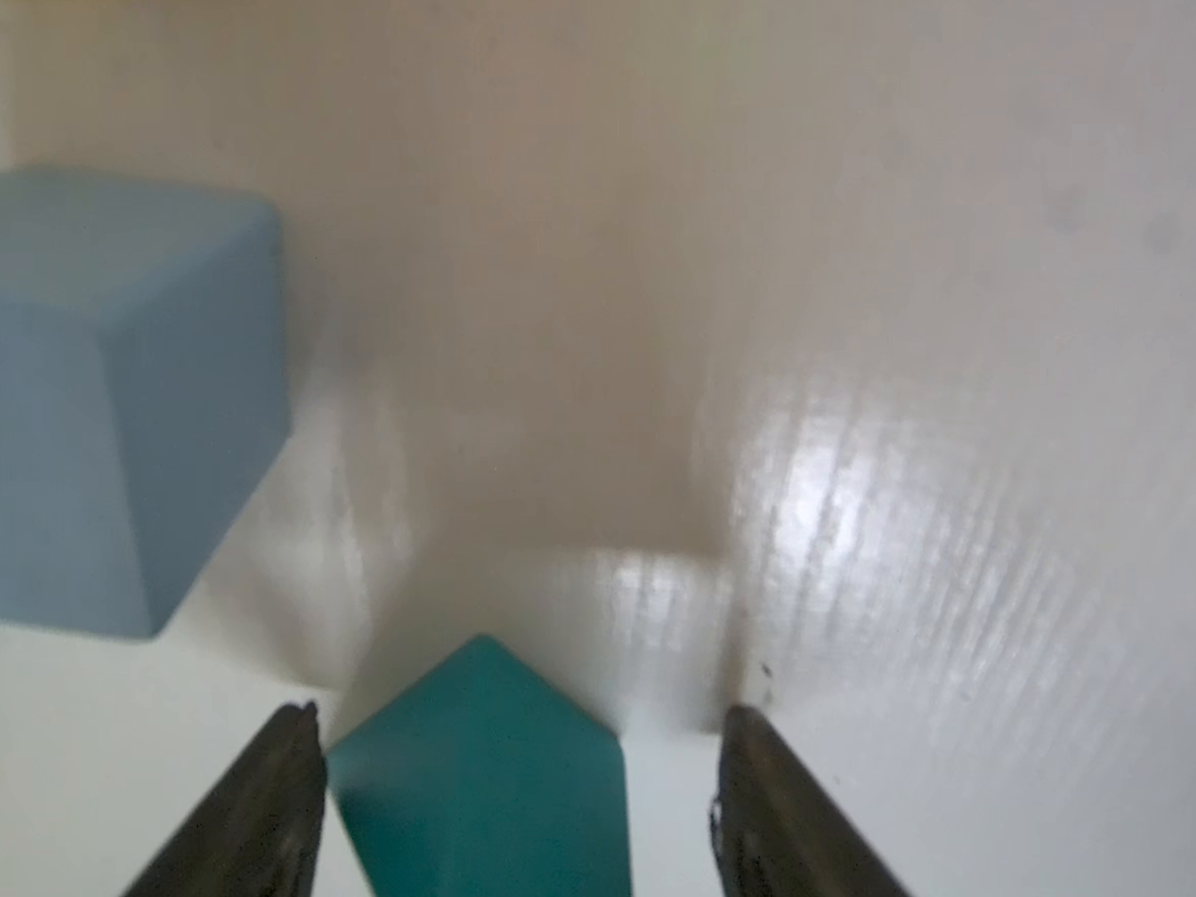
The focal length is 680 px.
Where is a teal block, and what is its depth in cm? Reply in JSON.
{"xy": [442, 792], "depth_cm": 7.7}
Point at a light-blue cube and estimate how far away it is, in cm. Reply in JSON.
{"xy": [9, 352], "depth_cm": 4.8}
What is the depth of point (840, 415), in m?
0.08
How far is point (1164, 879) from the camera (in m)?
0.10
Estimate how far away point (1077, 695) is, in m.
0.09
